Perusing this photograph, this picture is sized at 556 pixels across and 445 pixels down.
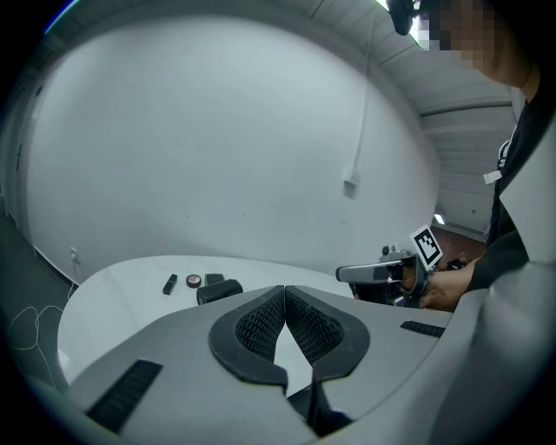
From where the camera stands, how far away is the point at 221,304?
7.2 cm

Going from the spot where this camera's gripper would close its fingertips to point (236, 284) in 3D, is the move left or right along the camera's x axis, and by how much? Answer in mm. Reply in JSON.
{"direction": "left", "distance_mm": 136}

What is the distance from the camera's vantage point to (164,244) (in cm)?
51.1

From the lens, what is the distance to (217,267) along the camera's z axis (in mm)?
503

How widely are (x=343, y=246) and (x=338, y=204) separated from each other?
0.936 feet

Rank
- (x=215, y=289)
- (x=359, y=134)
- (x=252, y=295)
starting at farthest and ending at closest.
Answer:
(x=359, y=134), (x=215, y=289), (x=252, y=295)

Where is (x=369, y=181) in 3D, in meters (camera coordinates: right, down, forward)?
(0.592, -0.273, 0.749)

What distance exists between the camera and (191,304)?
291mm

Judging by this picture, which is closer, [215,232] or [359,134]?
[215,232]

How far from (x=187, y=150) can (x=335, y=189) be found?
2.495 ft

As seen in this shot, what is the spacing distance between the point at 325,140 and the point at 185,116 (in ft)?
2.260

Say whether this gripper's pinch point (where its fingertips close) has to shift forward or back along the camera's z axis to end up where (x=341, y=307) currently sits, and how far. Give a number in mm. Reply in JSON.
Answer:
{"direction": "back", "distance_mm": 45}

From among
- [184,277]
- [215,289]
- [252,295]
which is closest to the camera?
[252,295]

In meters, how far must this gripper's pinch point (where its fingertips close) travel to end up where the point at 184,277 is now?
0.451

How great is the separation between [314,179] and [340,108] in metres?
0.489

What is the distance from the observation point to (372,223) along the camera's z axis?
841 millimetres

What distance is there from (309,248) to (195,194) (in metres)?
0.641

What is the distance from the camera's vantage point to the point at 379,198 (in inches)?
31.82

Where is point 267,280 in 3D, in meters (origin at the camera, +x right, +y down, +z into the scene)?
(-0.055, 0.245, 0.526)

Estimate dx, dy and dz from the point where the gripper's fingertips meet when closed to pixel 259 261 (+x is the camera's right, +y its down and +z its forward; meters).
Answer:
(-0.116, 0.149, 0.554)

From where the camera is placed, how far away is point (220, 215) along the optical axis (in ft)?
1.838

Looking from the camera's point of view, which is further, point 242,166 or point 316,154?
point 316,154

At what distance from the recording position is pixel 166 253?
519 mm

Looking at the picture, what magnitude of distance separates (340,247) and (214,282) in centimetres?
73.4

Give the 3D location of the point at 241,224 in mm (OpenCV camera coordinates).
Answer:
(-182, 10, 597)

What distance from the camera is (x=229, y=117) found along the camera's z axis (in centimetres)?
46.9

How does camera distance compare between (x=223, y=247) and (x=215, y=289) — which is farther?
(x=223, y=247)
